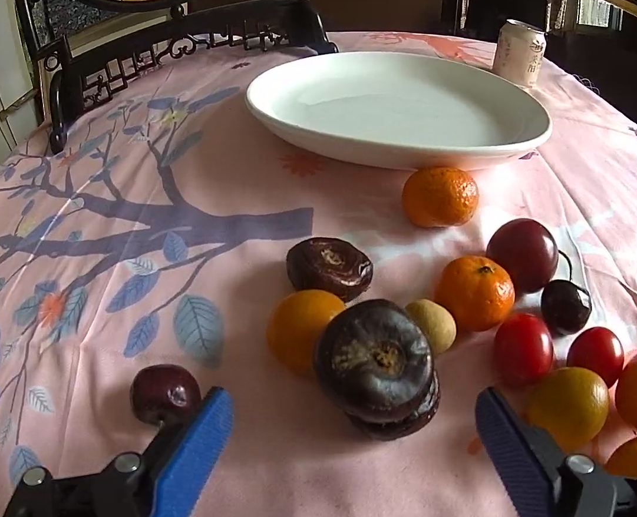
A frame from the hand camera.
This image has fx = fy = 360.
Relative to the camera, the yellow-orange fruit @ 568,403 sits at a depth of 104 millimeters.
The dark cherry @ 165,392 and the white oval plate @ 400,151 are 168 millimeters apart.
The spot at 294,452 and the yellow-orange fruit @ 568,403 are 110 millimeters apart.
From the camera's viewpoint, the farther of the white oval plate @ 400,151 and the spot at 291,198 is the spot at 291,198.
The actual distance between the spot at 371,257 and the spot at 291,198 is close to 69 millimeters.
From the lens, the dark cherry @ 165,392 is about 128 millimeters away.
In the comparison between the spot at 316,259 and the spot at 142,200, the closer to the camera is the spot at 316,259.
